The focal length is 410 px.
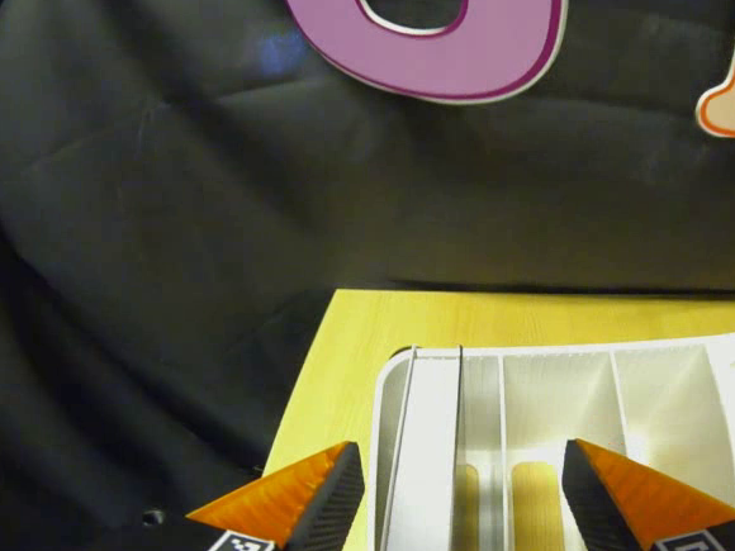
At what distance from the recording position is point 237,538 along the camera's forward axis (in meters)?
0.072

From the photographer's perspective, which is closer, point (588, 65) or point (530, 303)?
point (588, 65)

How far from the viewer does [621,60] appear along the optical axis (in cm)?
22.4

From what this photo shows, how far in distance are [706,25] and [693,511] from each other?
355 millimetres

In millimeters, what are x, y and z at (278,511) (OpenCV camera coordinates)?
(-29, 71, 91)

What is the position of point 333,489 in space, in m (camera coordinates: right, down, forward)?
(-0.014, 0.072, 0.106)

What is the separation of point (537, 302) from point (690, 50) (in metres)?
0.404

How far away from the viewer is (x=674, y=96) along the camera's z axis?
0.227m

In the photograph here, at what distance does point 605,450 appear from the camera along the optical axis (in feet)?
0.357

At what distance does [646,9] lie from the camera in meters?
0.182

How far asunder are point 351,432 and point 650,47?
50.8cm

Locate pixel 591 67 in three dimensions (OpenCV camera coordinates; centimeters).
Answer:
(16.0, -18.6, 23.8)

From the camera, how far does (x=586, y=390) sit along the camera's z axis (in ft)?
0.912

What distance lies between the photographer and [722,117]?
0.219 metres

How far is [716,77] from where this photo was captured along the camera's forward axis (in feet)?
0.647

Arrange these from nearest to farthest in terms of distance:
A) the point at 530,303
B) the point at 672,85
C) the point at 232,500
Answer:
the point at 232,500 → the point at 672,85 → the point at 530,303

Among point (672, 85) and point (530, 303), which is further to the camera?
point (530, 303)

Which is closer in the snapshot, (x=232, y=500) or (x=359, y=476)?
(x=232, y=500)

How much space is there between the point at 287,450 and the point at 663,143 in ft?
1.695

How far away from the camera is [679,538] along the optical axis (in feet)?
0.160

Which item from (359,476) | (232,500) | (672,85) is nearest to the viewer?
(232,500)

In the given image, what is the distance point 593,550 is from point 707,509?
3.8 cm

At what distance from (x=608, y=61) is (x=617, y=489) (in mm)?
318
